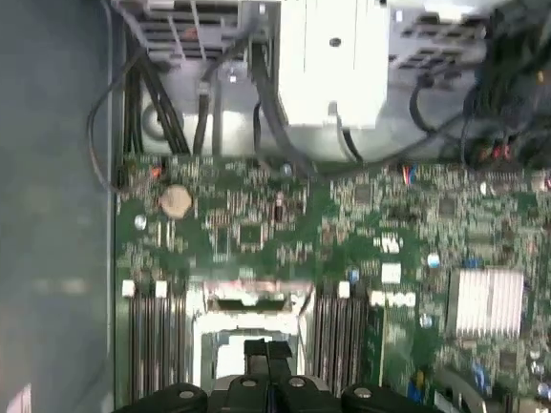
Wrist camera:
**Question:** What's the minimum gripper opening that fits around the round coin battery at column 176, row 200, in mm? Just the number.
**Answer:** 20

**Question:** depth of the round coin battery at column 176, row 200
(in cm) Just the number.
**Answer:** 24

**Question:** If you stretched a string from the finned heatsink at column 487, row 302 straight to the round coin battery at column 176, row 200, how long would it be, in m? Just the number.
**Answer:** 0.22

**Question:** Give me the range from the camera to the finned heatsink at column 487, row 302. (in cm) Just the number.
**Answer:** 25

